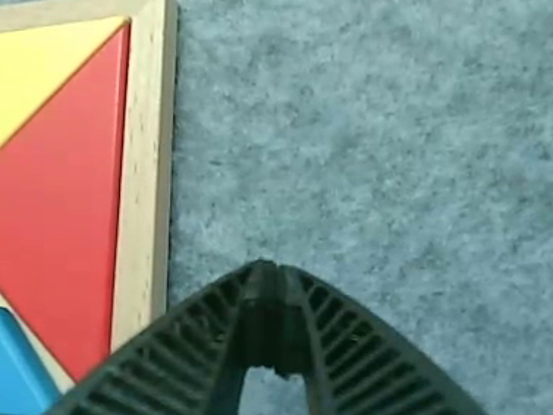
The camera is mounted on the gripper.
<question>the camera and point (280, 247) more than 0.29 metres apart? True or false?</question>
<answer>False</answer>
<question>what is distance of point (71, 333) to the camera</question>
<answer>0.159 metres</answer>
<question>Point (280, 247) from point (257, 283), distance?</question>
<answer>0.041 metres</answer>
<question>How far does the camera sit from point (75, 228)?</question>
<answer>0.165 metres</answer>
<question>Camera-wise, point (257, 283) or point (24, 140), which is closer?</question>
<answer>Point (257, 283)</answer>
